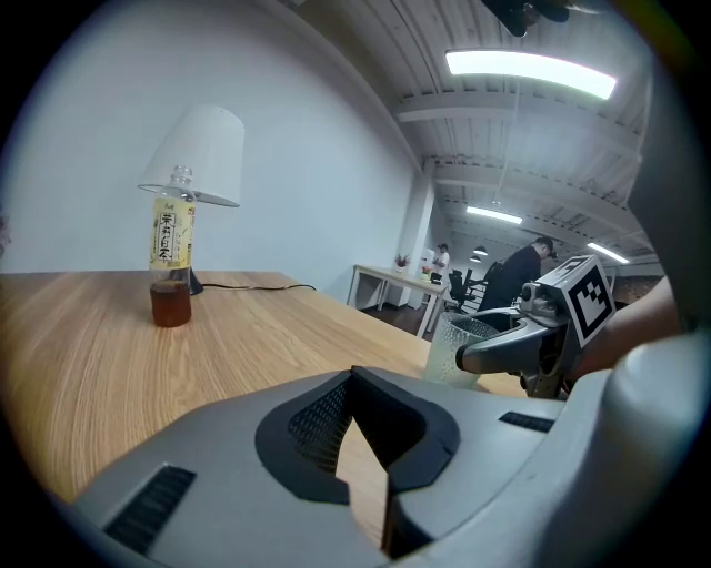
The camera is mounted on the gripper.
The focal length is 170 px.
Comparing how far the spot at (x=391, y=183) and the spot at (x=474, y=259) are from the camera, the nearer is the spot at (x=391, y=183).
Between the spot at (x=226, y=192) and the spot at (x=382, y=225), the one lying at greater depth is the spot at (x=382, y=225).
The segment joining the spot at (x=391, y=183) and the spot at (x=382, y=225) has a length of 0.5 m.
As the crow flies, the spot at (x=368, y=203) to the spot at (x=226, y=192) is 1.6 m.
